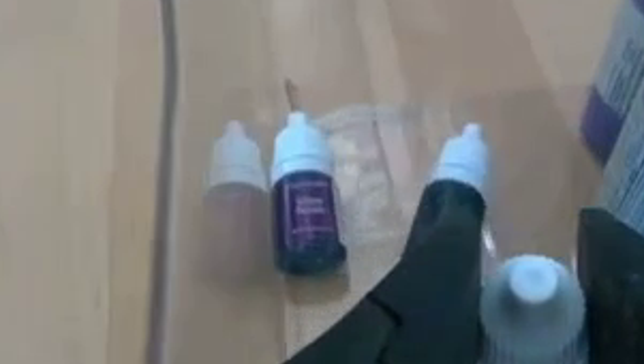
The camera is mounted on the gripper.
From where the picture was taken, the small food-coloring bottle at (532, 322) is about 9 cm away.
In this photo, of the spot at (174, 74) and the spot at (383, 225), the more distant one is the spot at (174, 74).
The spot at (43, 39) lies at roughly 26 cm from the camera.
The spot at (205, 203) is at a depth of 21 cm.
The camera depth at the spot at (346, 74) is 24 cm.
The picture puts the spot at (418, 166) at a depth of 21 cm.
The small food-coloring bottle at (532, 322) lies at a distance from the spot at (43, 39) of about 22 cm.
